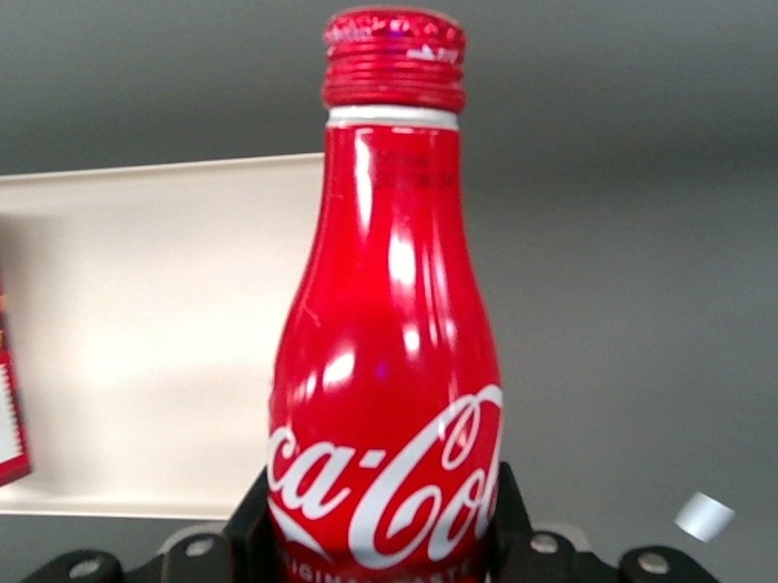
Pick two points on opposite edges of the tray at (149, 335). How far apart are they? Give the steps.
Actual size ≈ 26.9 cm
Opposite edges: (121, 169), (147, 517)
Size in the image = √((147 - 121)² + (517 - 169)²) = 349 px
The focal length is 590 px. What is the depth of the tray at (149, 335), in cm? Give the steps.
Depth = focal length × actual size / size in the image = 590 × 26.9 / 349 = 45.5 cm
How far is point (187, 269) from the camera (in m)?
0.44
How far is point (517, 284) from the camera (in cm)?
41.1
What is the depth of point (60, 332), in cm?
45.6
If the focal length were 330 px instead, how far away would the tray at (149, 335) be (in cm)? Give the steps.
Depth = focal length × actual size / size in the image = 330 × 26.9 / 349 = 25.4 cm
